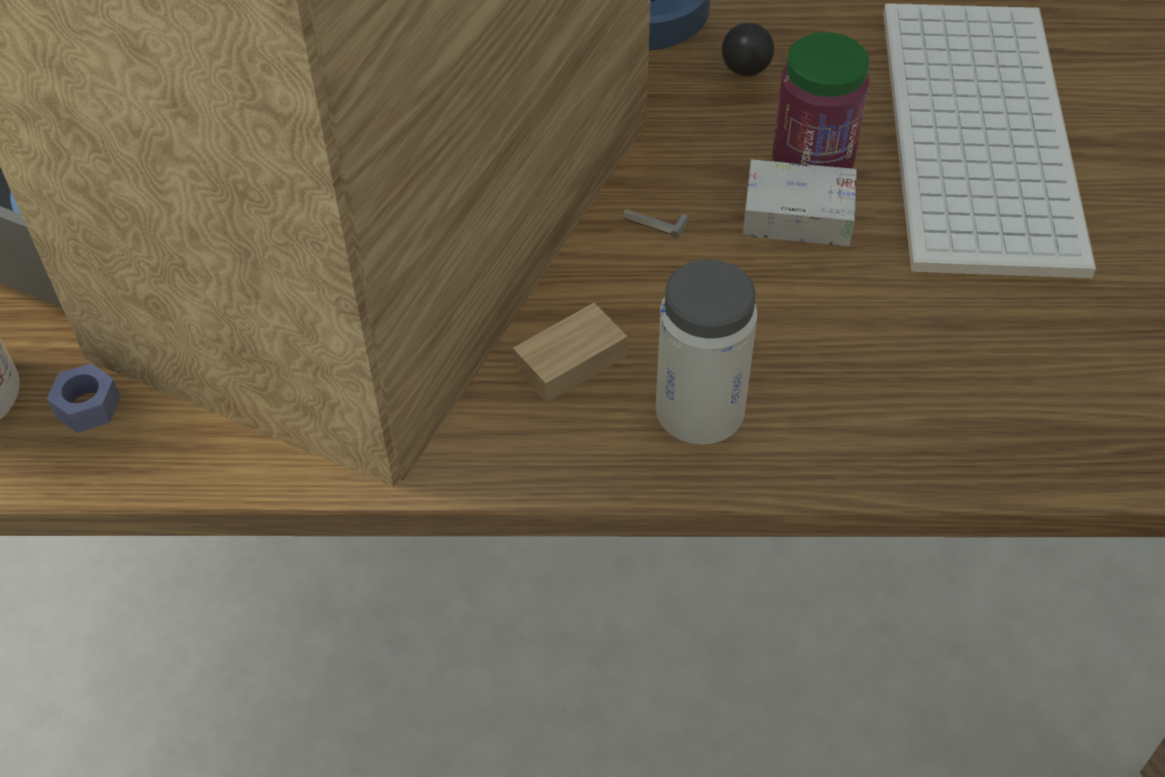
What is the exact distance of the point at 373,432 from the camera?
0.905 meters

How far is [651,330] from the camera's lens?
1.028 meters

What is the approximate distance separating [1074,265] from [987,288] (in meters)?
0.063

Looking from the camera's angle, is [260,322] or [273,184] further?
[260,322]

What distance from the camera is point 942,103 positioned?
3.769 ft

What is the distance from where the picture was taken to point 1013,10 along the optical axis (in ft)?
4.003

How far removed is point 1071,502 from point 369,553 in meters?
1.262

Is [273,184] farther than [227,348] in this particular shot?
No

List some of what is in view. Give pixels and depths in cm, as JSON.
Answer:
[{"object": "block", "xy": [570, 352], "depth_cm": 98.8}, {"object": "ball", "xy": [747, 49], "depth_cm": 116.5}]

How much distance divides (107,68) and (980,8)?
2.524 feet

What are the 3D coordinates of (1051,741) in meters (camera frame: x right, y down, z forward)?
(0.596, 0.448, 1.843)

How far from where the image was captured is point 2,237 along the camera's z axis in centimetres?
99.0

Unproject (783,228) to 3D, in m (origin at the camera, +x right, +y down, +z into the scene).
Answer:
(0.148, -0.118, 1.071)

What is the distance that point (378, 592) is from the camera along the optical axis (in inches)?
78.22

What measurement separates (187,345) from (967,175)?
58.7 cm

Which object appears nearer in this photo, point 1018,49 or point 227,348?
point 227,348

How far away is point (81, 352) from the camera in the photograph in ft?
3.349

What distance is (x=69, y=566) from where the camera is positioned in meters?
2.018
